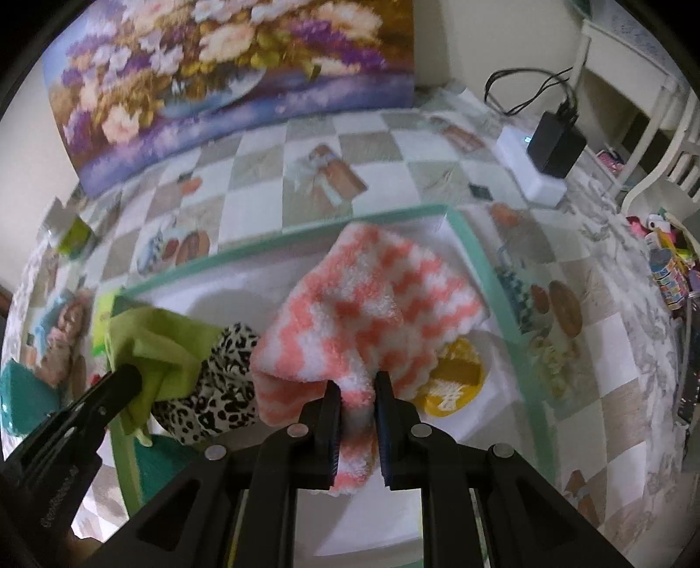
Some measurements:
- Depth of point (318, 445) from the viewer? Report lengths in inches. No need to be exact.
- 3 in
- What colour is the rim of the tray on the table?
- Light green
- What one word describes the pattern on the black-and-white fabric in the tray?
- Spotted
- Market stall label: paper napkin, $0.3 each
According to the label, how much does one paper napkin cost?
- $0.3
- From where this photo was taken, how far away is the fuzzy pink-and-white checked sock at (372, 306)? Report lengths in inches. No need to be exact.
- 5 in
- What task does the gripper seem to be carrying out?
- Picking up a fuzzy cloth
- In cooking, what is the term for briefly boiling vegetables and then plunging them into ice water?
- Blanching
